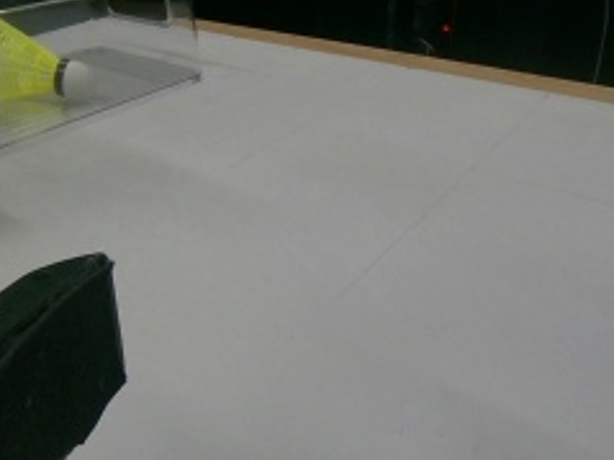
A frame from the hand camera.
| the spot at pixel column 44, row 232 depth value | 278 mm |
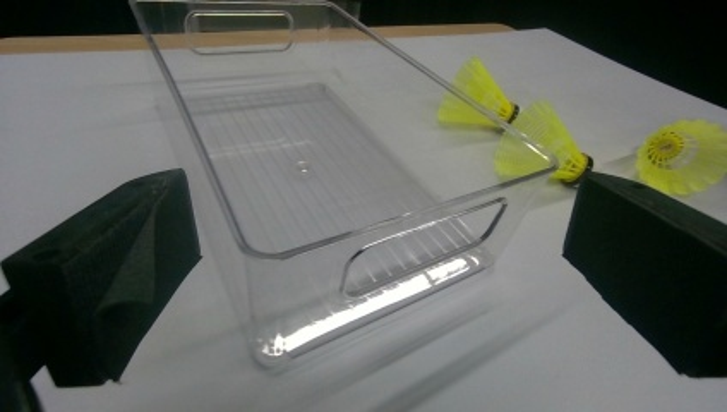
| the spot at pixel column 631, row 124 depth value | 441 mm |
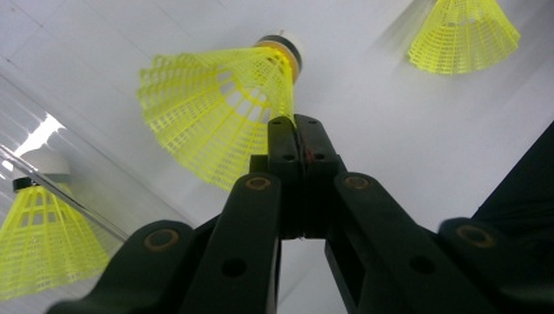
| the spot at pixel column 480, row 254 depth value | 56 mm |
